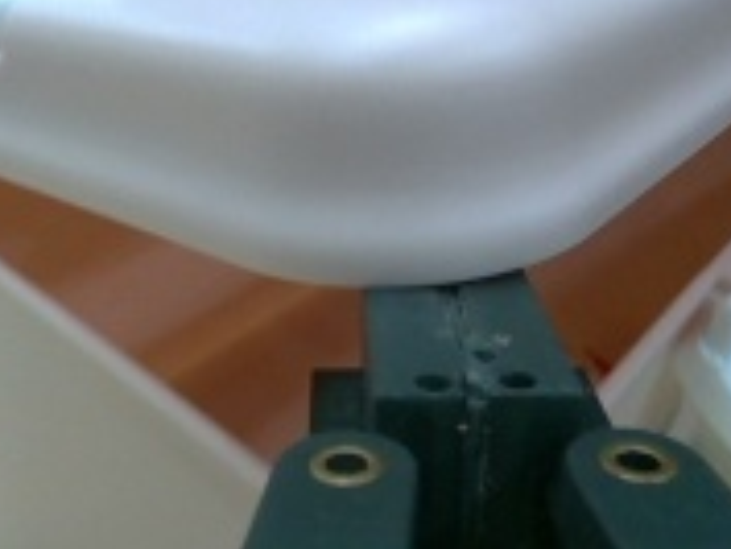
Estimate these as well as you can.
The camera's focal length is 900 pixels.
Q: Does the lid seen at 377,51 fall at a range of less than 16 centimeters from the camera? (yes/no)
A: yes
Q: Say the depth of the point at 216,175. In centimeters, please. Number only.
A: 9.6
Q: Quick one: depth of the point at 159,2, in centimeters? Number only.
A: 10.2
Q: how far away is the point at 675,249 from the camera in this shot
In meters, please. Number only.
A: 0.290
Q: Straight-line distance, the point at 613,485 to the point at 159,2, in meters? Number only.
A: 0.072
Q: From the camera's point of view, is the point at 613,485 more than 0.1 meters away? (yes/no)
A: no
